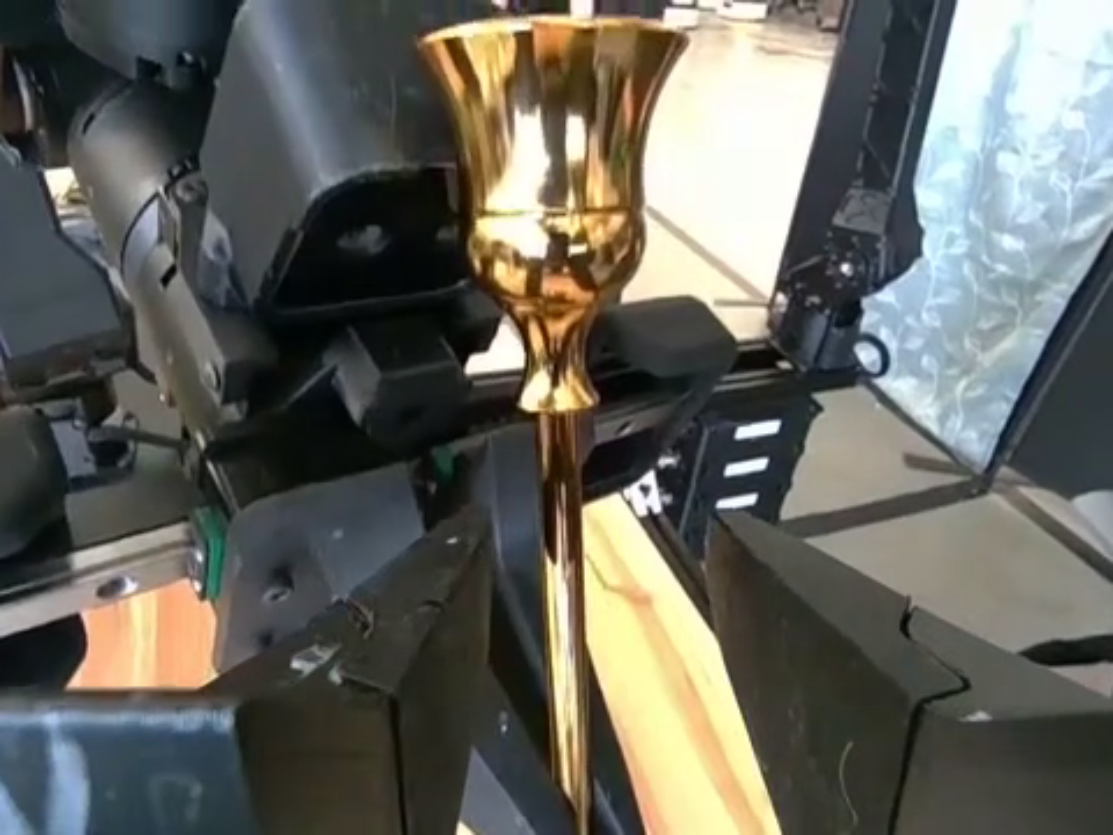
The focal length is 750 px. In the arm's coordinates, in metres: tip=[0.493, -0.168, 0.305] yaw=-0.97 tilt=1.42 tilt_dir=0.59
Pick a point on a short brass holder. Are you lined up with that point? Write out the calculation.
Short brass holder: at (553, 80)
Going straight down, the gripper lands at: (586, 679)
Offset right in the picture ≈ -0.012 m
Offset up in the picture ≈ 0.009 m
Picture right, in the arm's axes = (cos(yaw), sin(yaw)) = (cos(-0.97), sin(-0.97)) = (0.565, -0.825)
Picture up, in the arm's axes = (-sin(yaw), cos(yaw)) = (0.825, 0.565)
Move = offset right × picture right + offset up × picture up = -0.012 × (0.565, -0.825) + 0.009 × (0.825, 0.565) = (0.001, 0.015) m
Target = tip + move = (0.493, -0.168) + (0.001, 0.015) = (0.494, -0.153) m
Distance to move = √(0.001² + 0.015²) = 0.015 m
Lined up (within 0.02 m)? 0.015 < 0.02, so yes
